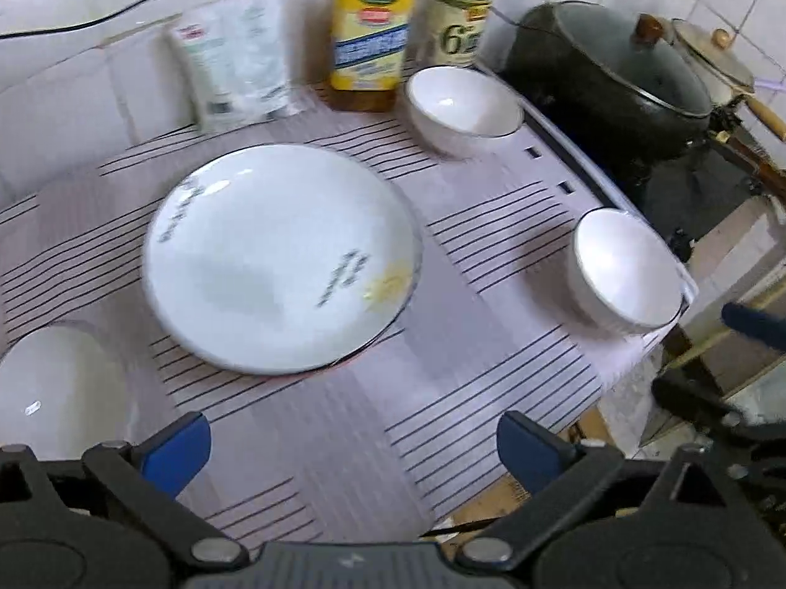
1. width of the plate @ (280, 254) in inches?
8.0
